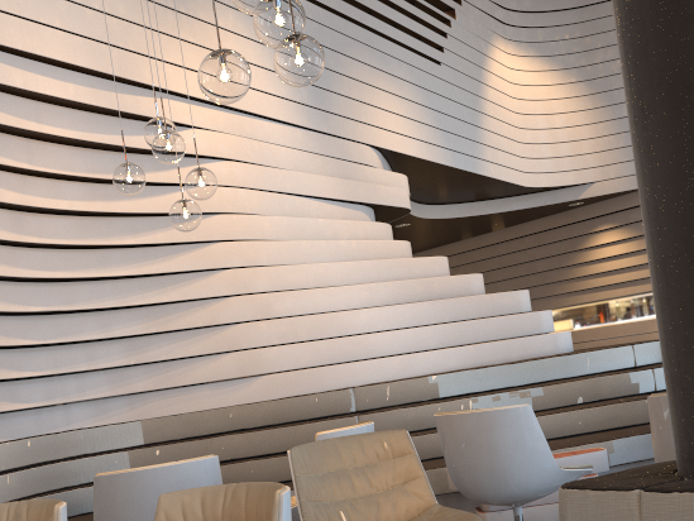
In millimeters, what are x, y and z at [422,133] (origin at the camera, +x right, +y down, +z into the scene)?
(705, -1184, 10913)

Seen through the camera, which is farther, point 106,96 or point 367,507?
point 106,96

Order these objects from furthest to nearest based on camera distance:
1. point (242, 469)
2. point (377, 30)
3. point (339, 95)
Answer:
point (377, 30), point (339, 95), point (242, 469)

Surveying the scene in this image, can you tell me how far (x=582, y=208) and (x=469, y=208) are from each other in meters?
1.86

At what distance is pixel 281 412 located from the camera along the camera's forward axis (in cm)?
728

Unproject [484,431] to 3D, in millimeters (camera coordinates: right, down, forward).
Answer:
(649, 808, 5270)

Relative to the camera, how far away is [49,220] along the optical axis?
20.6ft

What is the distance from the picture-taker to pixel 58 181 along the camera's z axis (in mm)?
6289

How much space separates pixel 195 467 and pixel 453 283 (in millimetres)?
4249

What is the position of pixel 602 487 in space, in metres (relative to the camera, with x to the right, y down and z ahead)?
(0.55, 0.49, 2.41)

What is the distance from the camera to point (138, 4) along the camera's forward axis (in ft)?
22.3

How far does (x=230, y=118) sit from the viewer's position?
7.63 metres

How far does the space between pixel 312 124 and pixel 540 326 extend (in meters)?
2.32

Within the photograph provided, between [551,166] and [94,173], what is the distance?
8.83 m

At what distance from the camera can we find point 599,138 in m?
14.5

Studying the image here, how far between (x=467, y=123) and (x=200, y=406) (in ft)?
19.6

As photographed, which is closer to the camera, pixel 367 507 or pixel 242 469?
pixel 367 507

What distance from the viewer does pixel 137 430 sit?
23.0 ft

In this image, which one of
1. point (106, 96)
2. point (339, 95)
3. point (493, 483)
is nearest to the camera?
point (493, 483)

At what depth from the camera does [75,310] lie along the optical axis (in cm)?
666

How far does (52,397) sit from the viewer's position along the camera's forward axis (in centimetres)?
663

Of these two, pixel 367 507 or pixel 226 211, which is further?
pixel 226 211

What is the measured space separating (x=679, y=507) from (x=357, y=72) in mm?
7786
